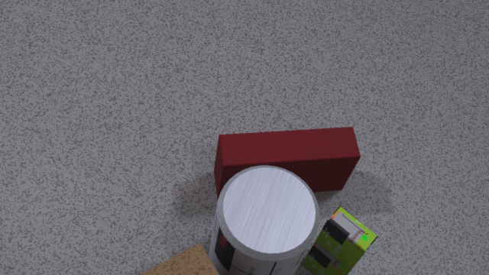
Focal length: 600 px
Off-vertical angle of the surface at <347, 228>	90°
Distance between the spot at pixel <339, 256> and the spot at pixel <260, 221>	8.2 centimetres
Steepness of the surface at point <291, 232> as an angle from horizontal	0°
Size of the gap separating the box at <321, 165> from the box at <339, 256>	5.7 centimetres
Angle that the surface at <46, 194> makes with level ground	0°
